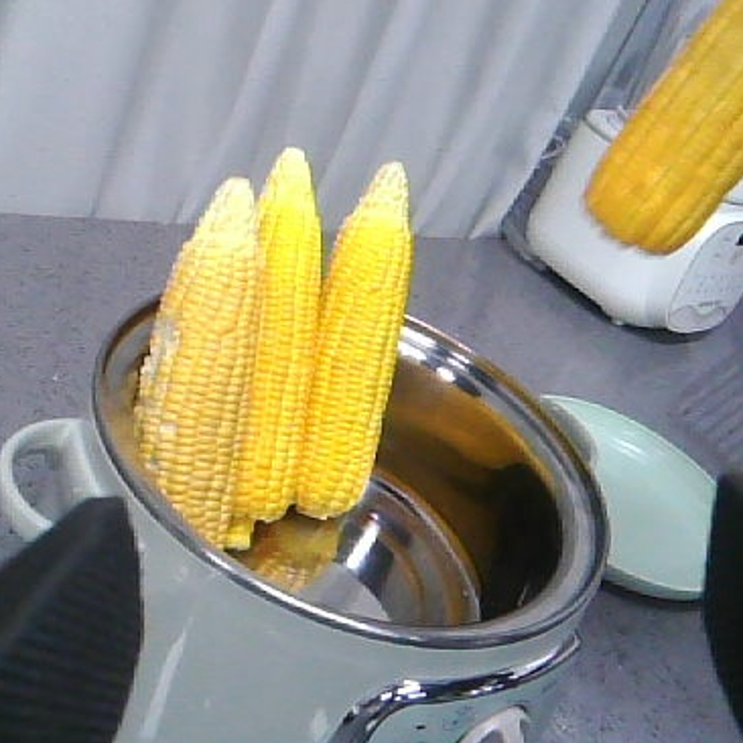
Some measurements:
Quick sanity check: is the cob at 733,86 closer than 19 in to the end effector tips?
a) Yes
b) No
a
